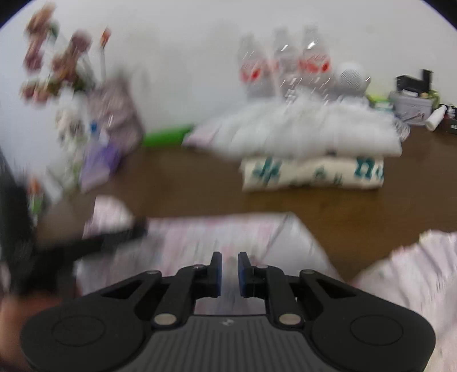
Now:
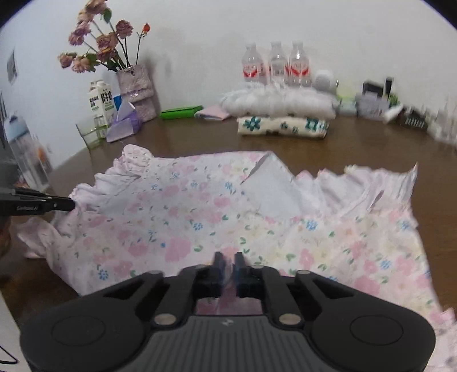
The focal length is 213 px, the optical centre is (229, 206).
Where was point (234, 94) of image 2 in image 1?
[233, 121]
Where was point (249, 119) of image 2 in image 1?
[261, 162]
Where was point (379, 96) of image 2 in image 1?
[418, 97]
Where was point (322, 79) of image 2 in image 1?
[350, 76]
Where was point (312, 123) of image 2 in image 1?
[364, 167]
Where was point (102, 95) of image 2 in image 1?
[71, 125]
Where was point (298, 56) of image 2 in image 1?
[311, 45]
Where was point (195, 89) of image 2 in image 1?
[182, 101]
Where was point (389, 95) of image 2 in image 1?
[429, 94]
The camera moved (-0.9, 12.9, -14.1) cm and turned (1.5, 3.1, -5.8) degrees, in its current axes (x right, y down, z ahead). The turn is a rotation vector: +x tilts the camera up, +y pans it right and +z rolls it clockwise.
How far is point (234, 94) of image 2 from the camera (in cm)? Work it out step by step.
In image 1: (233, 121)
Lens distortion: too large to triangulate
Depth ~ 37.9 cm
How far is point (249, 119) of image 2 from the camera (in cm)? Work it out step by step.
In image 1: (261, 162)
Lens distortion: too large to triangulate
Depth ~ 38.9 cm
